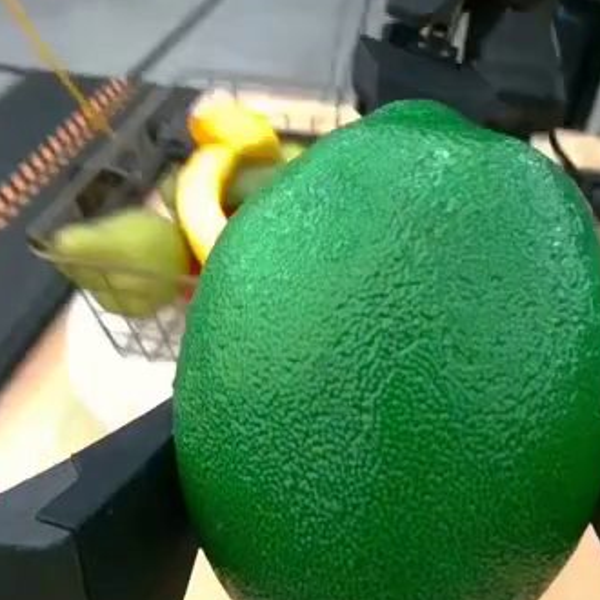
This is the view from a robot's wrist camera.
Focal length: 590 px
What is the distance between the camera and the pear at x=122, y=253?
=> 40.1 centimetres
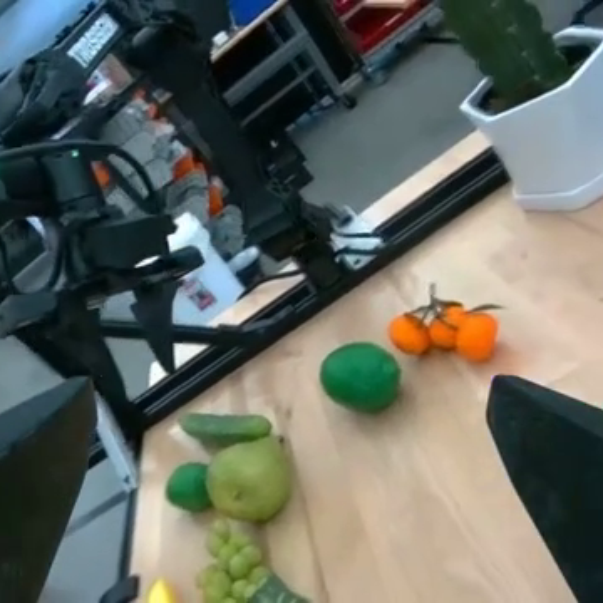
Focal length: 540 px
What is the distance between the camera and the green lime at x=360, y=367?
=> 51.9 centimetres
